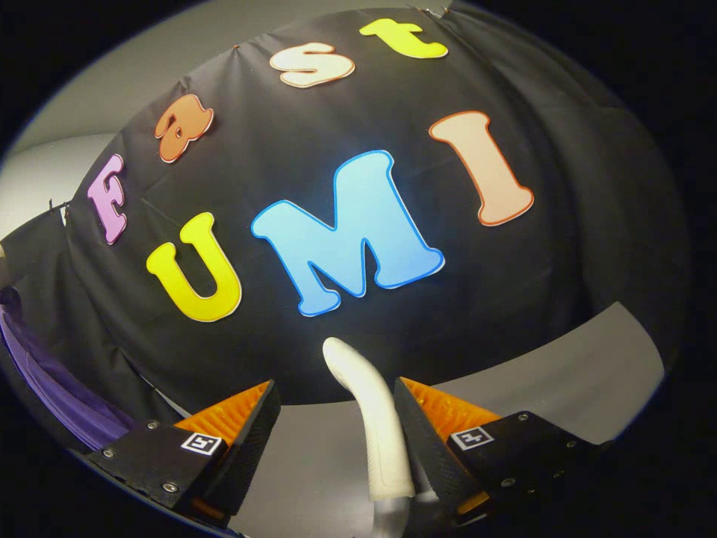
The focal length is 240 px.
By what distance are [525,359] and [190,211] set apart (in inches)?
32.50

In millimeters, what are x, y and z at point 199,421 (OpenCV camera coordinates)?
(-71, 81, 73)

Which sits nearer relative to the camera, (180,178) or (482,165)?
(482,165)

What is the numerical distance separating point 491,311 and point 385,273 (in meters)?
0.29

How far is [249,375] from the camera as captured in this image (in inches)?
24.71

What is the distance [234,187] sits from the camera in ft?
1.62

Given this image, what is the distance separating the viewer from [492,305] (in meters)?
0.52

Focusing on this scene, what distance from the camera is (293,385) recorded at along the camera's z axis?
63.7 cm

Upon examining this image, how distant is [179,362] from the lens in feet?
1.97

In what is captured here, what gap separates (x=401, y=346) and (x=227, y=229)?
54.3 cm

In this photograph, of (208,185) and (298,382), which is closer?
(208,185)

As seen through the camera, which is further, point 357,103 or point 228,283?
point 228,283

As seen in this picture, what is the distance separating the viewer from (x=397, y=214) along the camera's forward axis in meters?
0.48

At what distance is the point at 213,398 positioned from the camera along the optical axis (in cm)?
62.5

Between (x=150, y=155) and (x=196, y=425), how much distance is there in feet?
2.75

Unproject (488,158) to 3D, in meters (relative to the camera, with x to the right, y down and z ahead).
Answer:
(0.273, -0.262, 0.406)

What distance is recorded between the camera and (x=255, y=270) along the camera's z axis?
558mm
